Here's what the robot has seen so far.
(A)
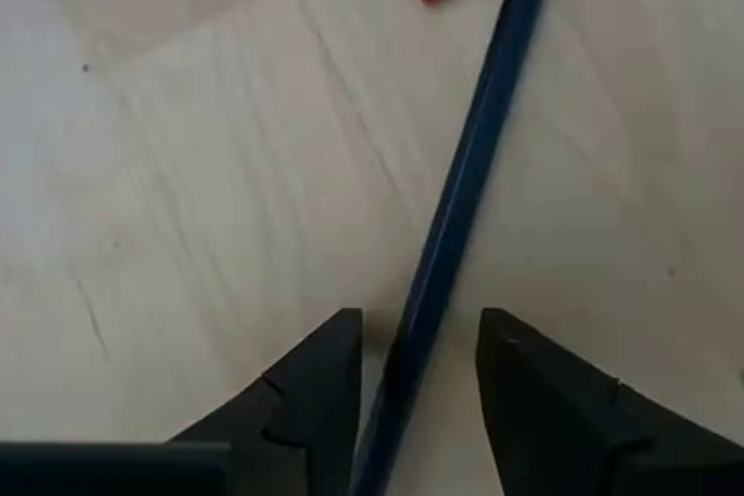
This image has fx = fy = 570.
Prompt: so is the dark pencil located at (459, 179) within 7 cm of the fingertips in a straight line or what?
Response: yes

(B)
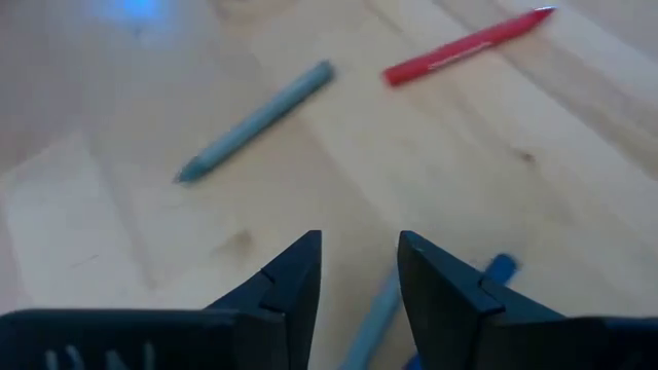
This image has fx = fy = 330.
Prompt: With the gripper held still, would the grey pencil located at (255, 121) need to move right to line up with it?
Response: yes

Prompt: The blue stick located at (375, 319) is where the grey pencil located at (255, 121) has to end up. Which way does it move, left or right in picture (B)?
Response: right

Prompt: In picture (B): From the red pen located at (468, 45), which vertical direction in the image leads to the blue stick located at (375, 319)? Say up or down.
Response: down

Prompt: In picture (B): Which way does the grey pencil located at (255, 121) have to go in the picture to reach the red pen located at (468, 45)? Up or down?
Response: up

